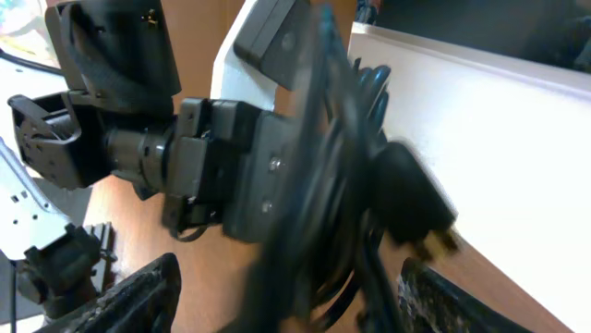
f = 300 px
Query: Could you figure out which of point (488, 259) and point (539, 153) is farther away? Tell me briefly.
Result: Seen from the camera, of point (488, 259) and point (539, 153) the further one is point (488, 259).
Query: Now determine: point (464, 164) or point (206, 215), which is farther from the camera? Tell me briefly.
Result: Between point (464, 164) and point (206, 215), the object deeper in the scene is point (464, 164).
Query: how far away is point (207, 152) from point (488, 259)
Tell me briefly.
Result: The distance of point (488, 259) from point (207, 152) is about 728mm.
Query: How far does point (245, 187) lie from the point of view of this shot? Tell me briefly.
Result: Relative to the camera, point (245, 187) sits at a depth of 149mm.
Query: Would you say point (262, 215) lies more than 70mm from where the camera is? Yes or no?
Result: Yes.
Query: Where along the depth axis is point (207, 152), counting from the camera? Tell me briefly.
Result: Point (207, 152) appears at a camera distance of 138mm.
Query: Find the distance between point (262, 215) and point (206, 215). Tell me briefly.
Result: Measured in 3D, the distance from point (262, 215) to point (206, 215) is 28mm.
Query: distance from point (539, 153) to point (464, 164)? Tell me briefly.
Result: Point (464, 164) lies at a distance from point (539, 153) of about 158mm.
